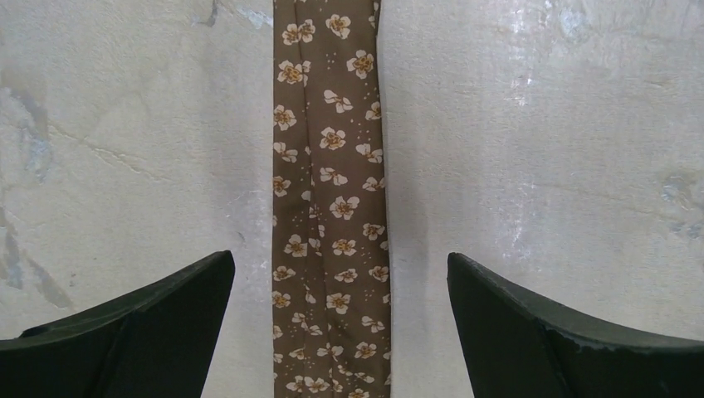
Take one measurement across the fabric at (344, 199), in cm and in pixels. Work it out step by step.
True span ≈ 5.3 cm
Endpoints: (274, 199), (384, 199)
Apparent span = 384 − 274 = 110 px
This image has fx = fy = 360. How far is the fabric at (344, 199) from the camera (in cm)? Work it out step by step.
Depth = focal length × true span ÷ apparent span = 360 × 5.3 ÷ 110 = 17.3 cm
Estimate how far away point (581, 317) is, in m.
0.084
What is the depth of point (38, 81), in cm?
16.8
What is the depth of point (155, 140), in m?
0.172
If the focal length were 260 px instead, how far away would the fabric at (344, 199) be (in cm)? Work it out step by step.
Depth = focal length × true span ÷ apparent span = 260 × 5.3 ÷ 110 = 12.5 cm
